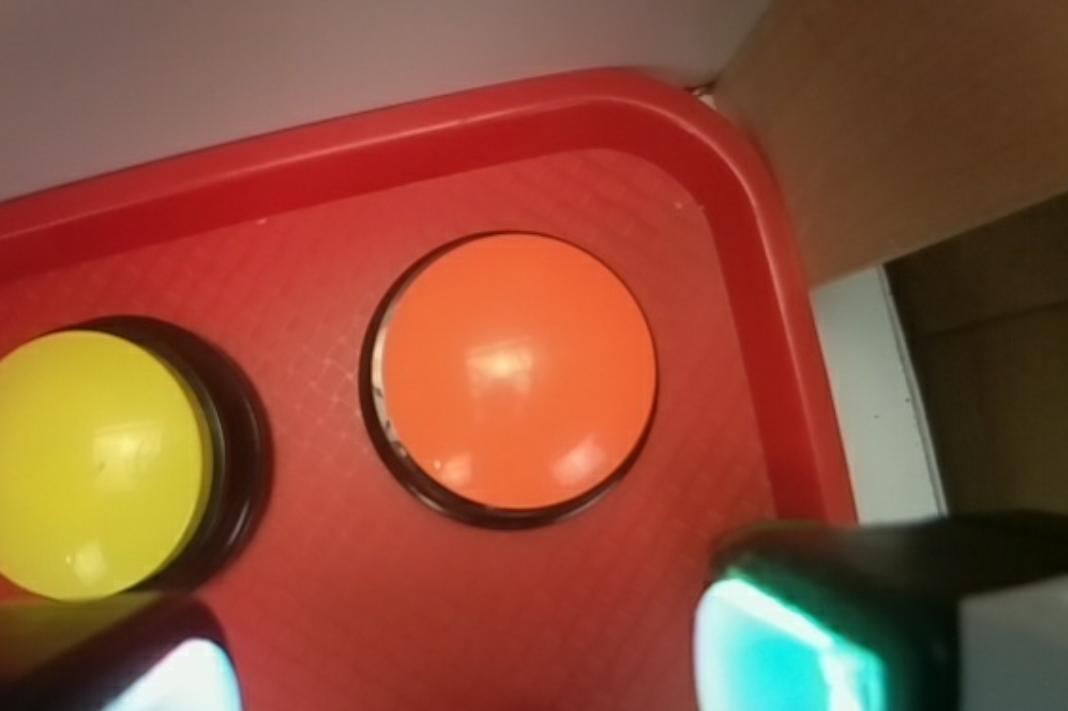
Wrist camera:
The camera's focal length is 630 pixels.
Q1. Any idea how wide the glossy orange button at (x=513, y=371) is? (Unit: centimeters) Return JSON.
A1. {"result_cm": 7.3}

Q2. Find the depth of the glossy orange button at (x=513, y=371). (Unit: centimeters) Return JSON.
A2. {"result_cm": 15.6}

